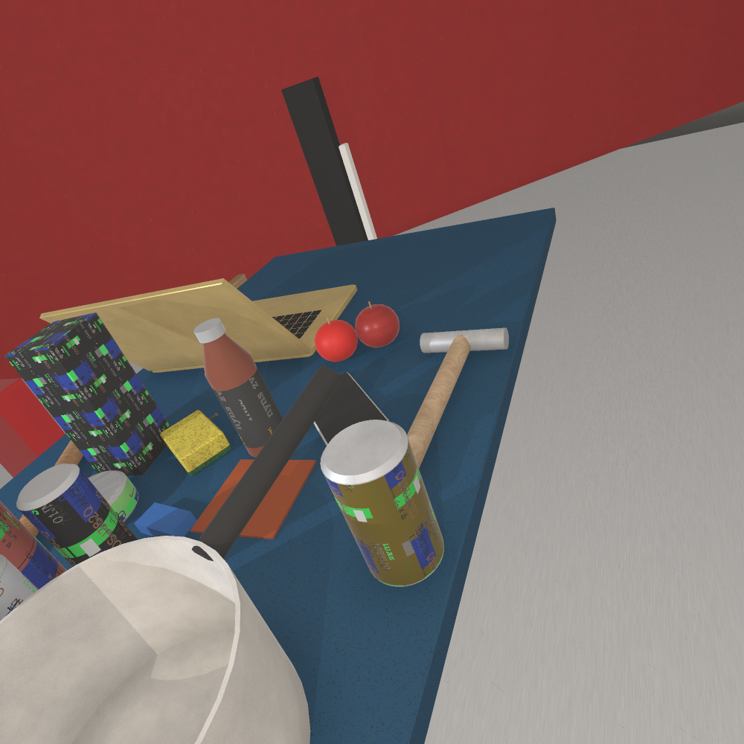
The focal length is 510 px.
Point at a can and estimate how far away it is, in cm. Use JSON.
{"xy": [72, 513], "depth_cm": 43.0}
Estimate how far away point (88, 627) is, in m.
0.38
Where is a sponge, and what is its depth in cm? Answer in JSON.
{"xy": [196, 442], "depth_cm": 62.1}
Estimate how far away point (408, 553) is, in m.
0.38
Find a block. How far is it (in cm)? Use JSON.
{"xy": [165, 521], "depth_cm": 53.5}
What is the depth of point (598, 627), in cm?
117.2
